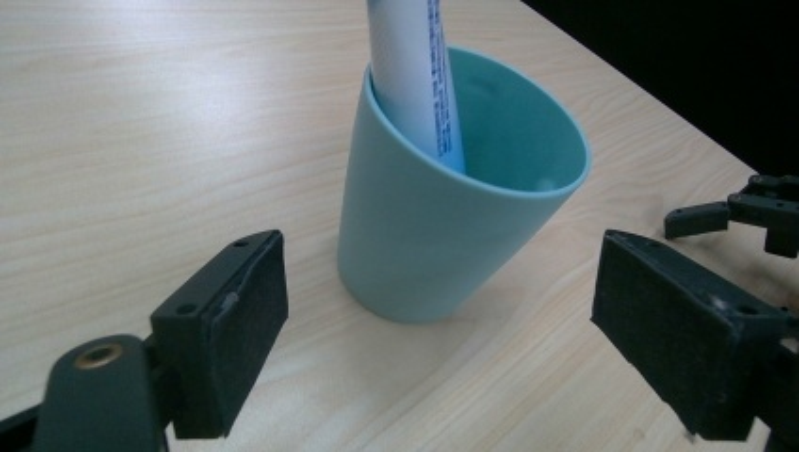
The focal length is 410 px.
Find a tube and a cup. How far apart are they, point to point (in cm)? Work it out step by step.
Tube: at (421, 76), depth: about 12.1 cm
Cup: at (443, 198), depth: about 12.4 cm
Difference across the image: about 3.7 cm
Depth difference = 12.4 - 12.1 = 0.3 cm
Total distance = sqrt(difference across the image^2 + depth difference^2) = sqrt(3.7^2 + 0.3^2) = 3.7 cm
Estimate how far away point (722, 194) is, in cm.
38.4
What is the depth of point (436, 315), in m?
0.196
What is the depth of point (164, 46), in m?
0.278
